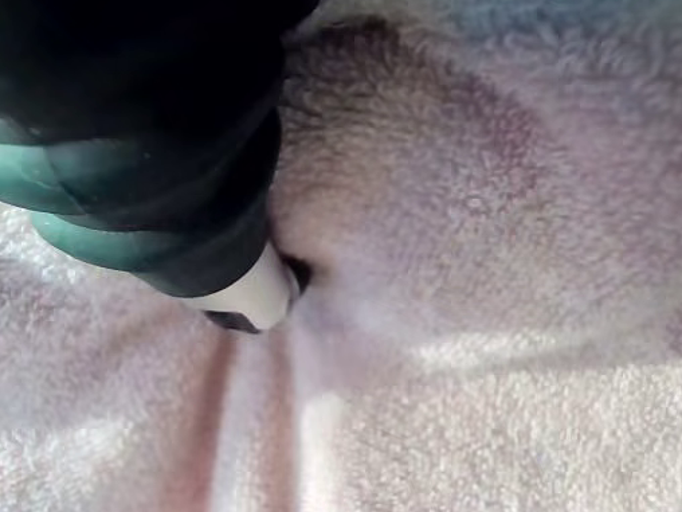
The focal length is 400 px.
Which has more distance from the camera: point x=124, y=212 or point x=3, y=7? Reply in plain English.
Point x=124, y=212 is further.

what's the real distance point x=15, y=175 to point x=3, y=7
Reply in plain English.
I'd say 3.3 cm.

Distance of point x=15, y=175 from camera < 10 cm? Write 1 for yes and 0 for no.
1

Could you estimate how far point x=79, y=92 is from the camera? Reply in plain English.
Point x=79, y=92 sits about 4.6 cm away.

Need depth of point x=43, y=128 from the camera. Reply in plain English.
Point x=43, y=128 sits about 5.0 cm away.

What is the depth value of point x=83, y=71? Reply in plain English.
Around 4.4 cm.

